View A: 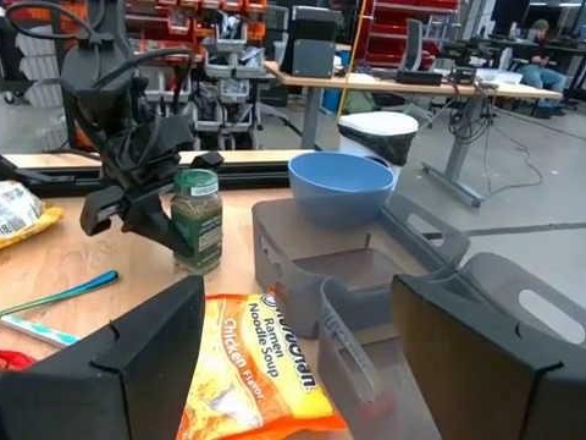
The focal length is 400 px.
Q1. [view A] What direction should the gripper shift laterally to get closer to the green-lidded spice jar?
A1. Left.

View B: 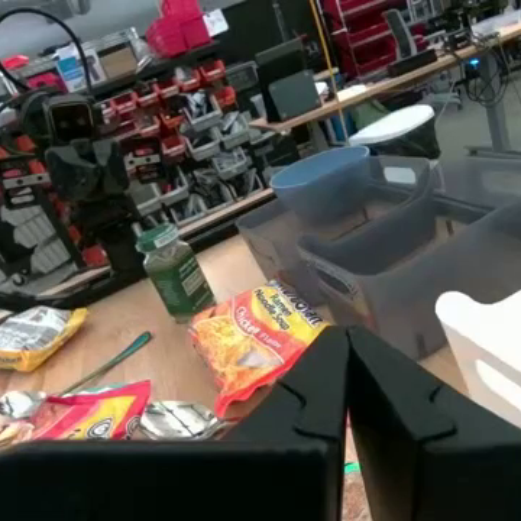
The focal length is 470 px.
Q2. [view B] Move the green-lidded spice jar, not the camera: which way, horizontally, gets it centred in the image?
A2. Right.

